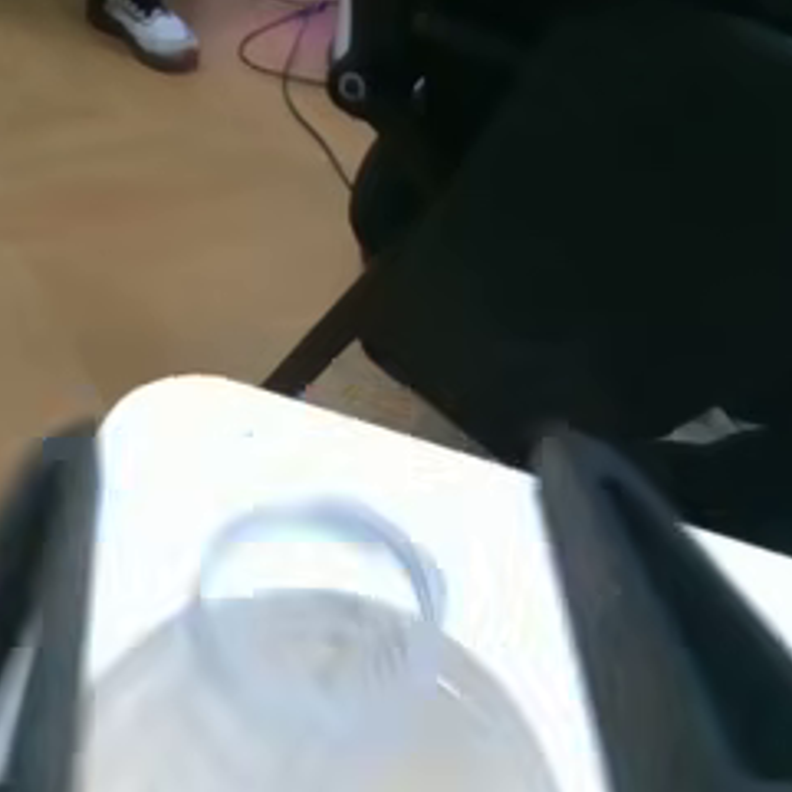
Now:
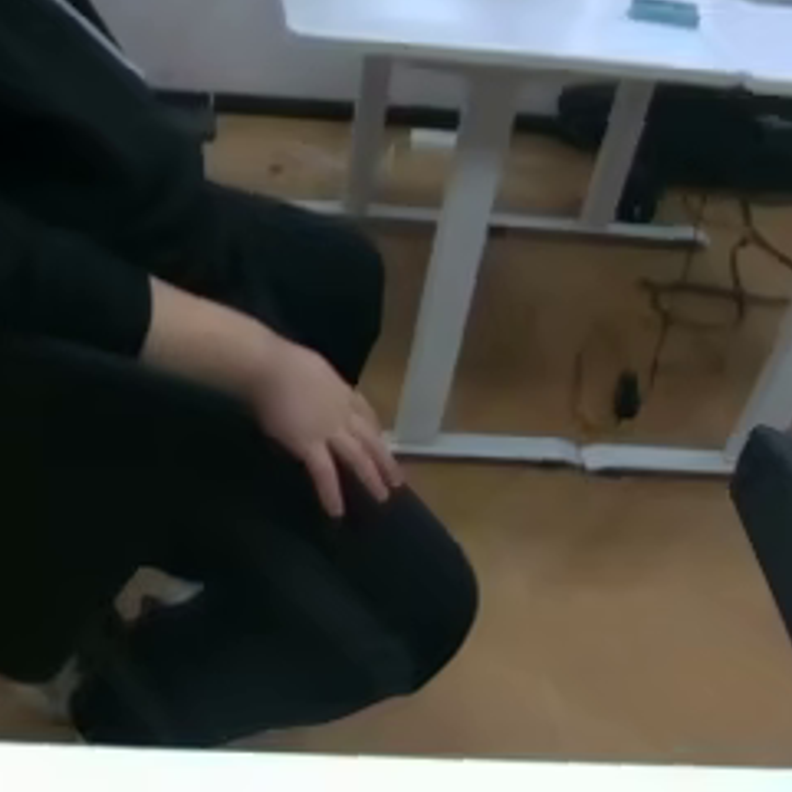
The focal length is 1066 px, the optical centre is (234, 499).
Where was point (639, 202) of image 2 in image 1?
out of view
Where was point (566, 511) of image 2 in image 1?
out of view
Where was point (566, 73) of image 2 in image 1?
out of view
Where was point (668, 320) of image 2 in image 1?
out of view
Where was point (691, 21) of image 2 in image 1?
out of view
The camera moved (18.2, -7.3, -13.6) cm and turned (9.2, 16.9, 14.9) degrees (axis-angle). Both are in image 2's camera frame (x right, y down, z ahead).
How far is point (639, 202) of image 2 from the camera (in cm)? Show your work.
Match in image 1: out of view, so can't triangulate
Estimated depth: about 269.5 cm
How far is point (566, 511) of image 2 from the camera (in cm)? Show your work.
Match in image 1: out of view, so can't triangulate
Estimated depth: about 176.5 cm
